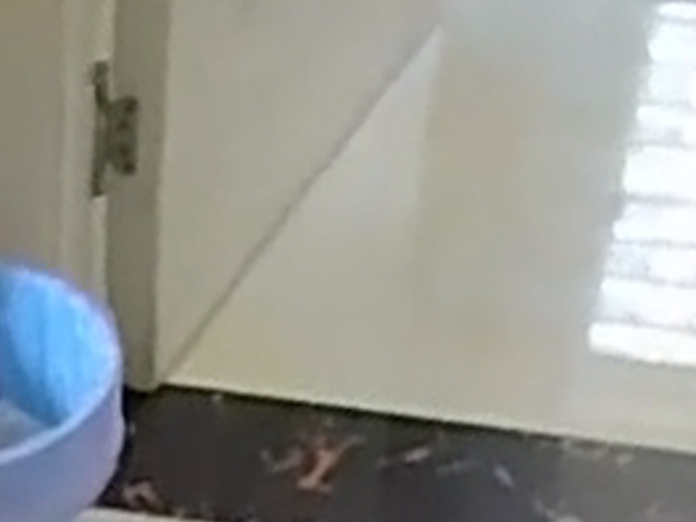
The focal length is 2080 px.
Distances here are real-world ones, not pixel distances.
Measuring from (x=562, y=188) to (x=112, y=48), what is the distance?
1176 mm

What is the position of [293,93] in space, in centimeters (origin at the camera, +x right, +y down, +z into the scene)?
(-4.4, -13.6, 169.9)

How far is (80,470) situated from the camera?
3.814 feet

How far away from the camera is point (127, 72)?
4.637ft

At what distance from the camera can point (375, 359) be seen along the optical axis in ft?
6.63

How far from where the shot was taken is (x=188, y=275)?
1.53 meters

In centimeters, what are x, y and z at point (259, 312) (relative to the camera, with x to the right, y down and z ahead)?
(-8.3, 4.9, 196.1)

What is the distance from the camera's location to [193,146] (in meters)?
1.51

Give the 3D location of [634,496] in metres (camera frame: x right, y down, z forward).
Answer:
(0.207, 0.171, 1.502)

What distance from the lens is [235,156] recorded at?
1.59 m

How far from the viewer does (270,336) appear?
197.5cm

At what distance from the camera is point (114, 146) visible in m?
1.42

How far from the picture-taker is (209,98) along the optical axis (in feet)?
5.01
